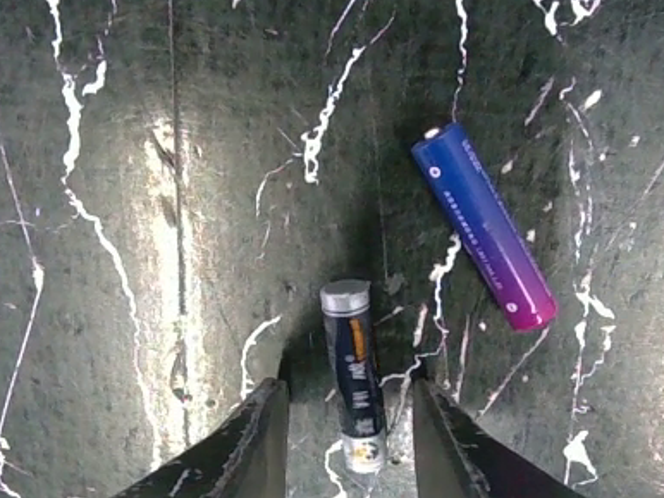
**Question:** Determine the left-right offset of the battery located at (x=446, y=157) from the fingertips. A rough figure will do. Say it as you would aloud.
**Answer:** two centimetres to the right

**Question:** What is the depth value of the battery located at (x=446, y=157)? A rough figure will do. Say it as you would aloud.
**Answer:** twelve centimetres

